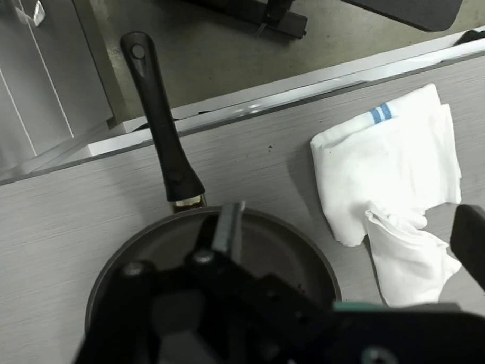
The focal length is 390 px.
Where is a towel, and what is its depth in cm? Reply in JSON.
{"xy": [385, 156], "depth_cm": 50.4}
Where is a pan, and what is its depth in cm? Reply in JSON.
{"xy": [280, 252], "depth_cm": 52.9}
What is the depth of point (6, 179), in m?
0.480
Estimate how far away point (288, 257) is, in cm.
53.1
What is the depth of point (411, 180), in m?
0.522
